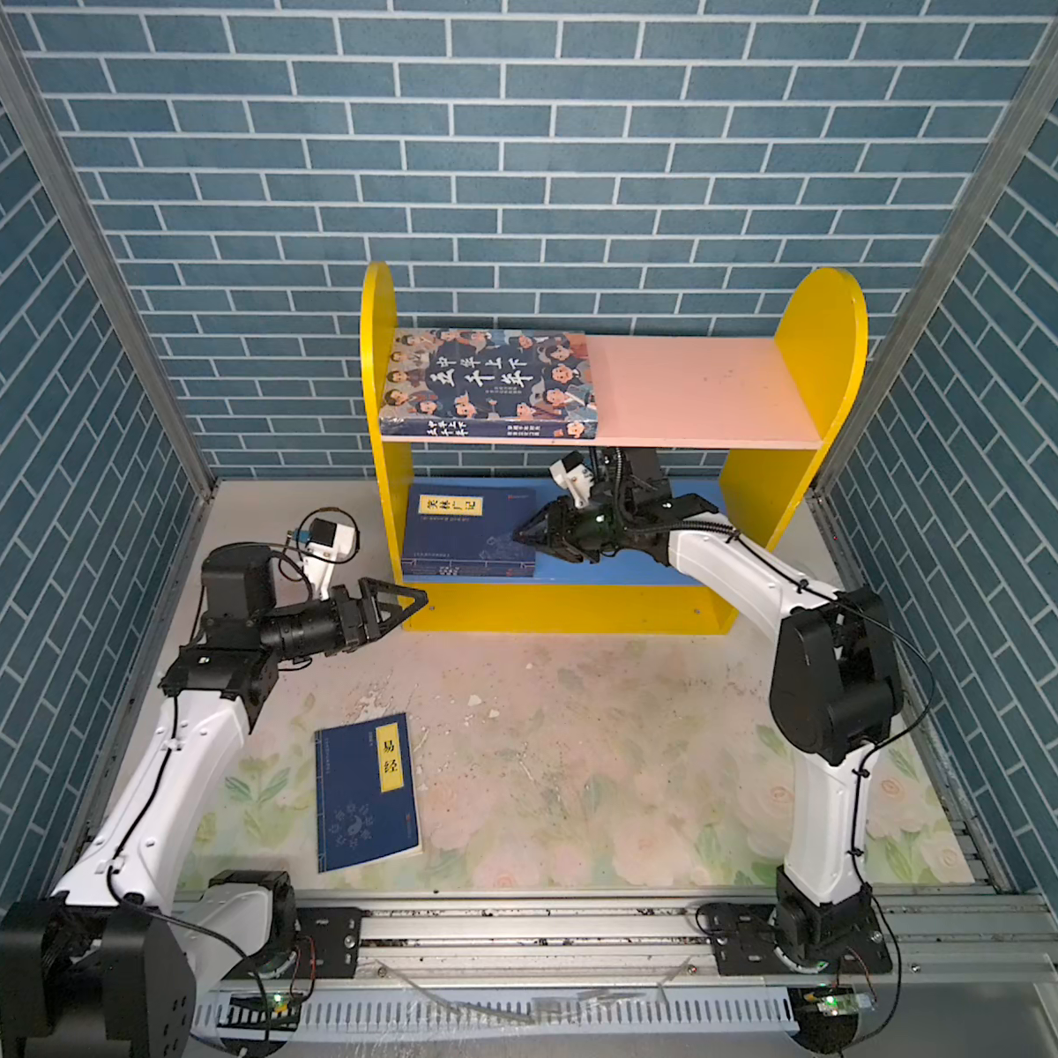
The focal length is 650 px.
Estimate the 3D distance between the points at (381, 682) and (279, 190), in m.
0.707
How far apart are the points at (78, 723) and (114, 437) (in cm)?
42.4
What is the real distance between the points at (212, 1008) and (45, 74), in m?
1.102
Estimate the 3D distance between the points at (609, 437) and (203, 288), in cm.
68.1
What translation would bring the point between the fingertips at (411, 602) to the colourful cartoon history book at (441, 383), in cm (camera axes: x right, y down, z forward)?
3.6, -25.1, -1.9
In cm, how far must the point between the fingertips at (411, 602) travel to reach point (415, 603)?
4.5
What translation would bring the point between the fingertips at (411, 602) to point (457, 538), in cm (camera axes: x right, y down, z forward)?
4.4, -7.5, 17.7
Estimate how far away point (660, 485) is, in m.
0.778
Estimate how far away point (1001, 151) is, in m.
0.820
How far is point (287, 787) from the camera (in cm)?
87.0
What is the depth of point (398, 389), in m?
0.726
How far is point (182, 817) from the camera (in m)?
0.472
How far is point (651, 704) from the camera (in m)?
0.953
